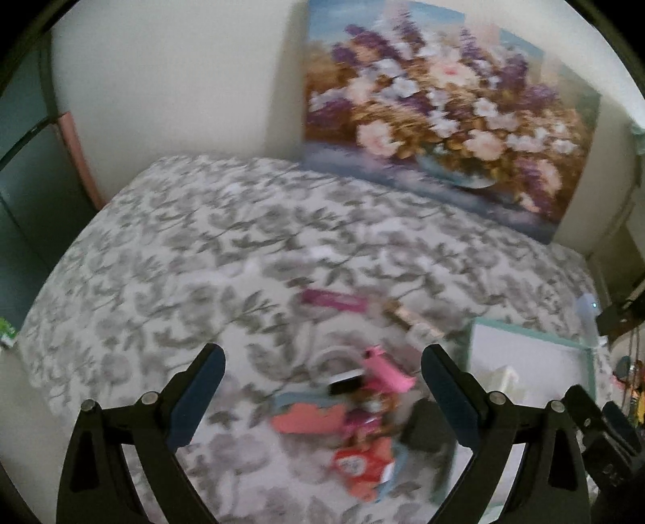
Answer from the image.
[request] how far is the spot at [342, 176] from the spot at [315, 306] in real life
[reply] 305 mm.
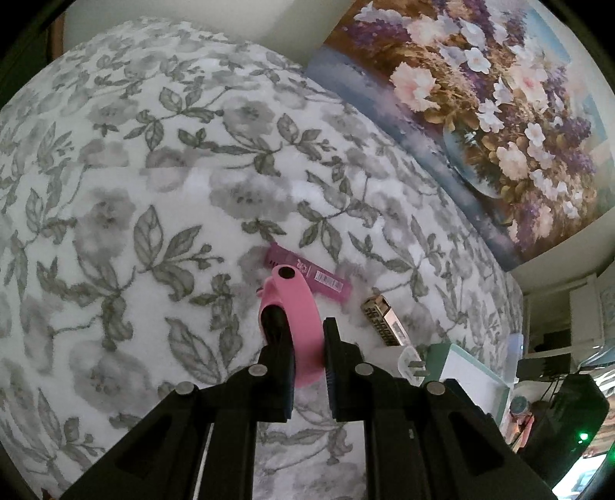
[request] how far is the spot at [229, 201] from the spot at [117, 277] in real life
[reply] 112 mm.
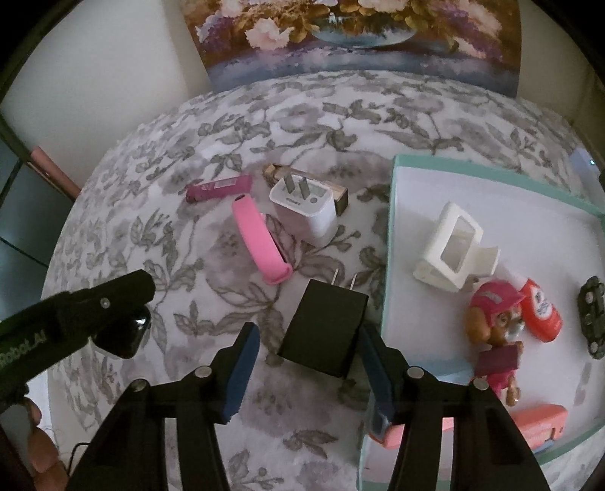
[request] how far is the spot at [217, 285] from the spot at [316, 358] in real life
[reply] 107 mm.
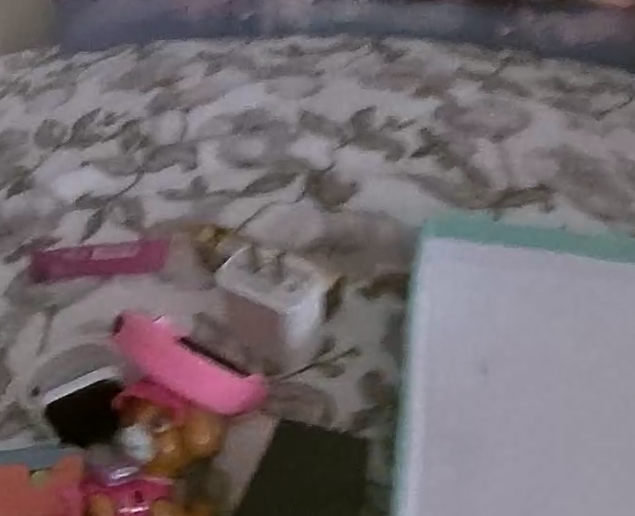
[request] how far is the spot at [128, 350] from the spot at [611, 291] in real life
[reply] 237 mm.
